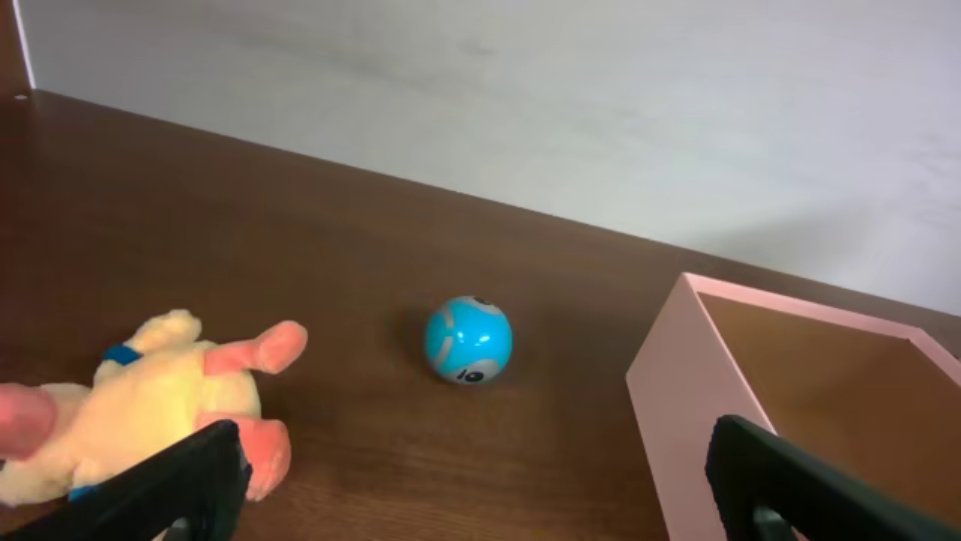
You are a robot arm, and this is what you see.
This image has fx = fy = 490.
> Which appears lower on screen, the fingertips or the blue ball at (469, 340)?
the fingertips
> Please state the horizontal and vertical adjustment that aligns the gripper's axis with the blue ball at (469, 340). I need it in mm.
left 8 mm; down 104 mm
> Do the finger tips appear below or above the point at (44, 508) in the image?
above
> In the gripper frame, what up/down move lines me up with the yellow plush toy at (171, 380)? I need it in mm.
down 71 mm
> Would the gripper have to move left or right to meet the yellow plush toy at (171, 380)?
left
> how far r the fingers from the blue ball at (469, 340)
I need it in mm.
216 mm
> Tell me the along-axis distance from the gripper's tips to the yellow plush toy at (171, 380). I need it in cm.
10.6 cm
